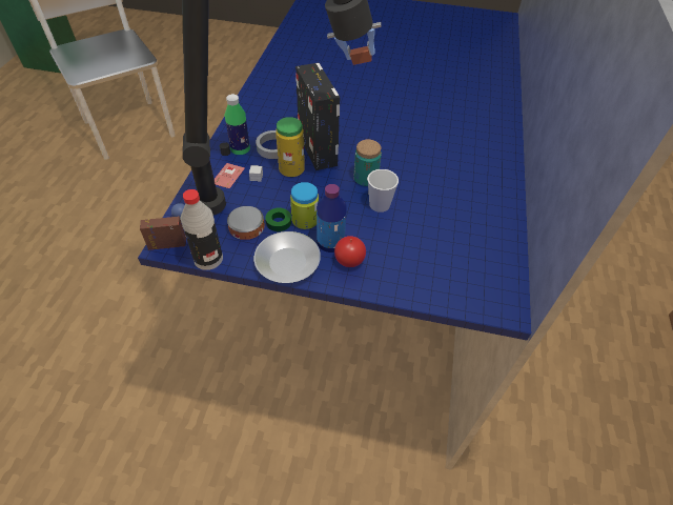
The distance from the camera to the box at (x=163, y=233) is 1.10 metres.
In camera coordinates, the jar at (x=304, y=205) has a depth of 1.12 metres.
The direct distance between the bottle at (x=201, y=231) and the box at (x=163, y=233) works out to 0.14 metres.
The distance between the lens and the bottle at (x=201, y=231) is 1.01 metres.
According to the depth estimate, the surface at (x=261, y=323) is 2.07 metres from the camera.
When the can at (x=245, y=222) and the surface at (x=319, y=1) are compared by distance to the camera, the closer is the can at (x=245, y=222).
